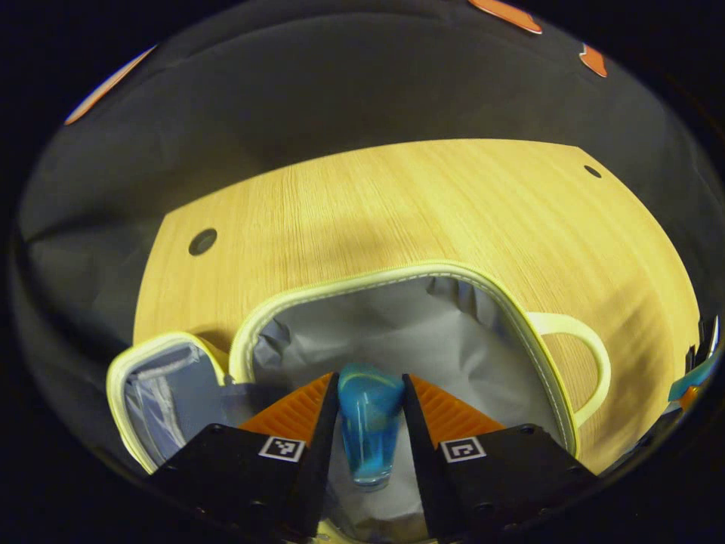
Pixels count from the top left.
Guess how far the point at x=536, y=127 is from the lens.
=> 355 mm
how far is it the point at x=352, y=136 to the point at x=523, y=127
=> 397 mm
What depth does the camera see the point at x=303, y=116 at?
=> 298 mm
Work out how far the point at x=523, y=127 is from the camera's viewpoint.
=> 362 mm
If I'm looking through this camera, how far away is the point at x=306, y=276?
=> 285 mm
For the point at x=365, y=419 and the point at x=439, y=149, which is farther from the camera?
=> the point at x=439, y=149
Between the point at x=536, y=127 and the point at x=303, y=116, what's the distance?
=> 515 mm
